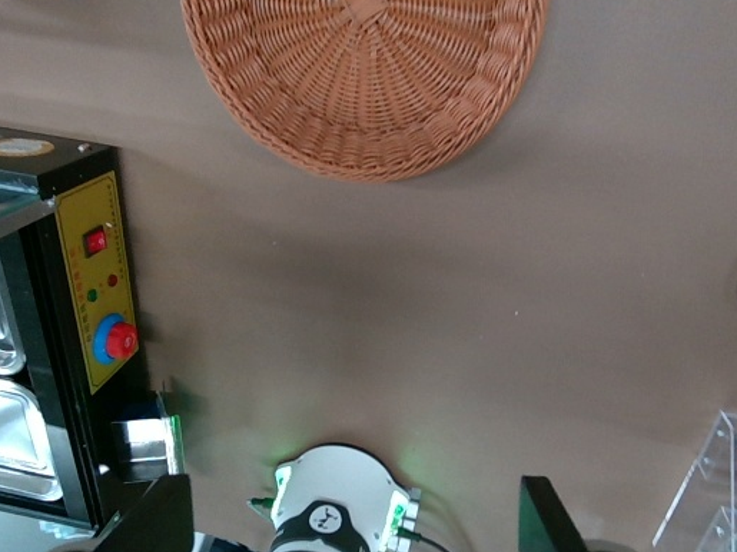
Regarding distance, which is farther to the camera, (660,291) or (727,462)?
(727,462)

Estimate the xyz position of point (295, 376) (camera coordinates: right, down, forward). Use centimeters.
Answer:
(-9.1, 12.7, 69.6)

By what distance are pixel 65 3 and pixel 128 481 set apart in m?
0.546

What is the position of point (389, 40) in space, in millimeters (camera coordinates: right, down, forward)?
(19, -205, 494)

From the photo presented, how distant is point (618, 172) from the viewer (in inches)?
20.02

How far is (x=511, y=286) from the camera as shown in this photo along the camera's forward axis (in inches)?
22.90

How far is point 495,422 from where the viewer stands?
66.4 cm

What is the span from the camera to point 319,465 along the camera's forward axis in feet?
2.289

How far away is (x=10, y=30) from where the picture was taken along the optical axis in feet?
1.889

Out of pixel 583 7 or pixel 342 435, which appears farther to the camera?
pixel 342 435

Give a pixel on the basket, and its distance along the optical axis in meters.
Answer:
[364, 56], 0.504 meters

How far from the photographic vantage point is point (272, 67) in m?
0.523

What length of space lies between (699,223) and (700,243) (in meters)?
0.021

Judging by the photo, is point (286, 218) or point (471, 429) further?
point (471, 429)

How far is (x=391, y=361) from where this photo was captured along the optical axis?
25.78 inches

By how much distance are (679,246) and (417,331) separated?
284 millimetres

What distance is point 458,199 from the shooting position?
55.3cm

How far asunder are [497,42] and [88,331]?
49.0 centimetres

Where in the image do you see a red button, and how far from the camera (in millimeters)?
[122,341], 637 millimeters
